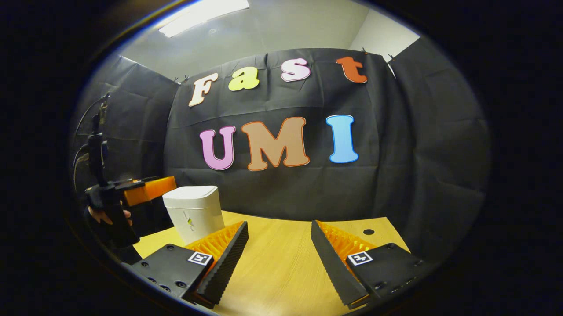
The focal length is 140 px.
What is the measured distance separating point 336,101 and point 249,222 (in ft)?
2.863

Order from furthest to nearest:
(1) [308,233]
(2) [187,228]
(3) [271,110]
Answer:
(3) [271,110] → (1) [308,233] → (2) [187,228]

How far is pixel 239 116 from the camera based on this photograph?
81.3 cm

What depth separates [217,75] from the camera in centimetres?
83.4

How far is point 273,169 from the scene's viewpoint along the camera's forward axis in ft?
2.562

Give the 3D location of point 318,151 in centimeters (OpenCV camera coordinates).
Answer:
(20.5, -12.1, 70.5)

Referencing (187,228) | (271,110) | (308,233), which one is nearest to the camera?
(187,228)

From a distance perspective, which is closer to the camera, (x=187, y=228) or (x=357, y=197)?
(x=187, y=228)

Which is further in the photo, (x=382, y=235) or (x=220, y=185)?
(x=220, y=185)

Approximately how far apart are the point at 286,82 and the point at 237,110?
0.365 metres

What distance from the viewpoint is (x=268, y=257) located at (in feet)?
1.373

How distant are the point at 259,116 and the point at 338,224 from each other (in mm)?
782

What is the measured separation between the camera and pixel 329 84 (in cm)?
64.4

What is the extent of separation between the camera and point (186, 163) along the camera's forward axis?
936 mm

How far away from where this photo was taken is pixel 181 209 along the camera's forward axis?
1.210 feet

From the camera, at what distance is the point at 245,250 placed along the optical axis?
0.459m

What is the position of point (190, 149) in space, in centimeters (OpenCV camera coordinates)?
(-64.6, -18.7, 91.9)

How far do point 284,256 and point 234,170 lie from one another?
622 millimetres

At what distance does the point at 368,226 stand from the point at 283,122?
736 millimetres

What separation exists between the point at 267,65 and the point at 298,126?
1.976 feet

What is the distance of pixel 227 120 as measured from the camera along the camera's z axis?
83.7cm

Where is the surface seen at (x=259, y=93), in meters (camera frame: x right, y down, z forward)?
(-0.115, -0.557, 0.779)

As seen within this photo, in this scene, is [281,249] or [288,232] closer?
[281,249]
